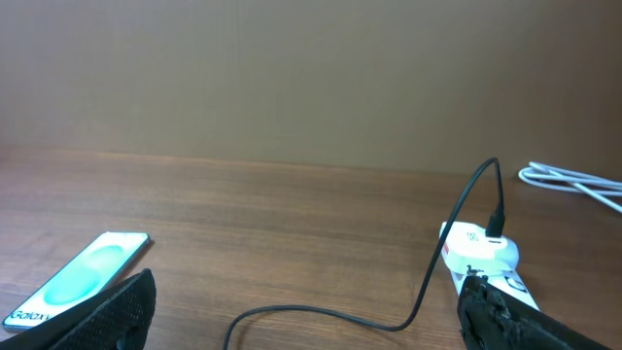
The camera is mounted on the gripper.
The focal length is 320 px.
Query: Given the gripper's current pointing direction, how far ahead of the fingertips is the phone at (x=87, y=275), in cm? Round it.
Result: 19 cm
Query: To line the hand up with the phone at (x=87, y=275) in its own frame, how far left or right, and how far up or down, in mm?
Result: left by 245 mm, then down by 174 mm
